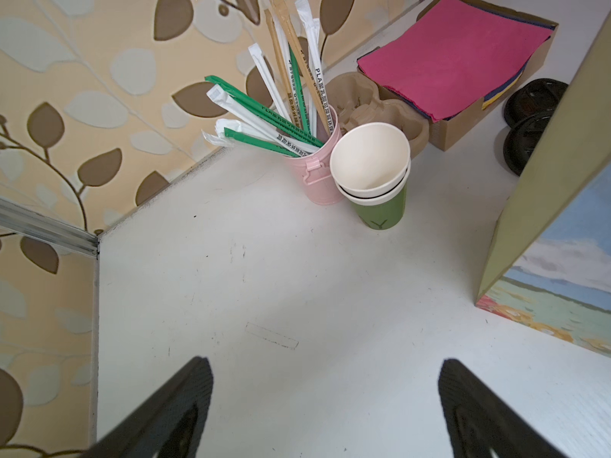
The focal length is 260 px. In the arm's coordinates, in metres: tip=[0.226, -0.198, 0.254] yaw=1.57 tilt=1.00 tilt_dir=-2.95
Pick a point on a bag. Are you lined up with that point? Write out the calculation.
Bag: pixel (594, 237)
Where the gripper would land if lowered straight down: (383, 379)
Offset right in the image ~ 0.122 m
Offset up in the image ~ 0.051 m
Image right, in the arm's axes = (cos(yaw), sin(yaw)) = (cos(1.57), sin(1.57)) = (0.001, 1.000)
Image up, in the arm's axes = (-sin(yaw), cos(yaw)) = (-1.000, 0.001)
Move = offset right * image right + offset up * image up = 0.122 * (0.001, 1.000) + 0.051 * (-1.000, 0.001) = (-0.051, 0.122) m
New position = tip + move = (0.226, -0.198) + (-0.051, 0.122) = (0.175, -0.076) m
Length of the move = sqrt((-0.051)**2 + 0.122**2) = 0.132 m
Lined up (within 0.02 m)? 0.132 >= 0.02, so no
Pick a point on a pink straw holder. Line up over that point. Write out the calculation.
Pink straw holder: pixel (317, 174)
Where the gripper would land if lowered straight down: (383, 379)
Offset right in the image ~ -0.055 m
Offset up in the image ~ 0.235 m
Image right, in the arm's axes = (cos(yaw), sin(yaw)) = (cos(1.57), sin(1.57)) = (0.001, 1.000)
Image up, in the arm's axes = (-sin(yaw), cos(yaw)) = (-1.000, 0.001)
Move = offset right * image right + offset up * image up = -0.055 * (0.001, 1.000) + 0.235 * (-1.000, 0.001) = (-0.235, -0.055) m
New position = tip + move = (0.226, -0.198) + (-0.235, -0.055) = (-0.009, -0.253) m
Length of the move = sqrt((-0.235)**2 + (-0.055)**2) = 0.241 m
Lined up to begin with (within 0.02 m)? 0.241 >= 0.02, so no
